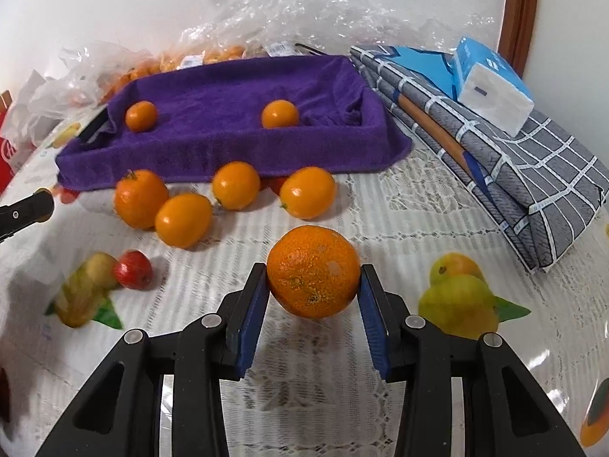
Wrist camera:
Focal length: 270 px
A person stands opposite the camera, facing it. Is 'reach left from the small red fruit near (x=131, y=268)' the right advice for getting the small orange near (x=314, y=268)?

yes

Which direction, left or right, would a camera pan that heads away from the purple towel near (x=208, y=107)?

right

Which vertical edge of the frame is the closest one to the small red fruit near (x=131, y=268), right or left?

left

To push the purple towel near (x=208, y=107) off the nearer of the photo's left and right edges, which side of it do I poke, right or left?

right

